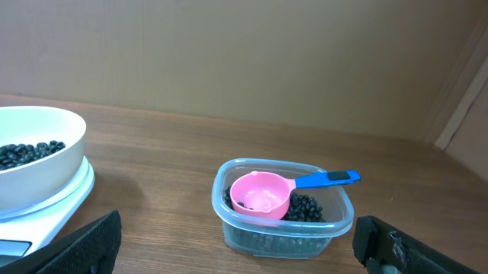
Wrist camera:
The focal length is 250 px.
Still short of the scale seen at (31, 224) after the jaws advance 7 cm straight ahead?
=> yes
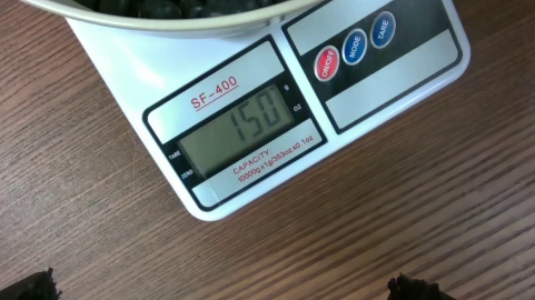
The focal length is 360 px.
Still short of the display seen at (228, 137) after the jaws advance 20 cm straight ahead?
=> no
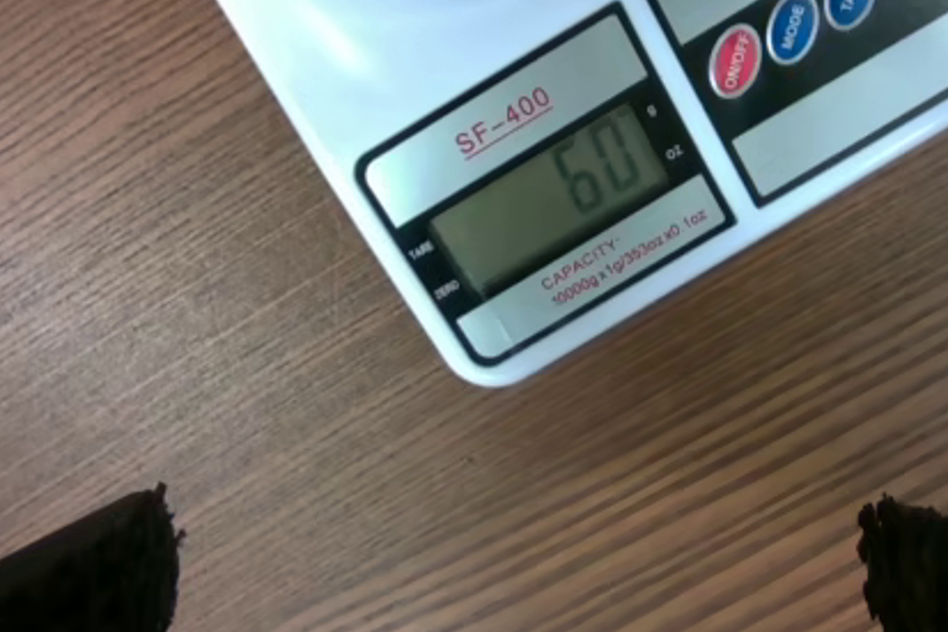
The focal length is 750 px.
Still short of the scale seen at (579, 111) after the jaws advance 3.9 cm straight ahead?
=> yes
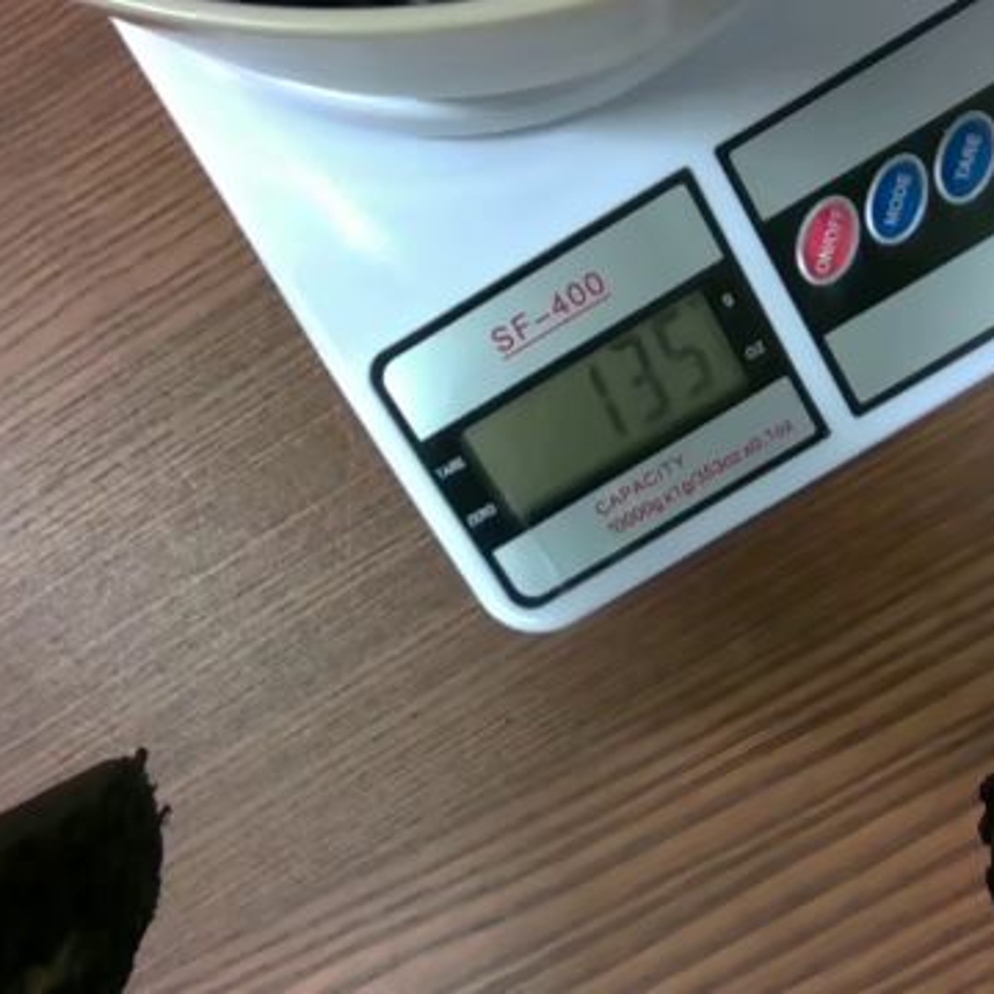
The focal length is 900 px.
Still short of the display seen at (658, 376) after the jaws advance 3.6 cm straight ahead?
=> yes
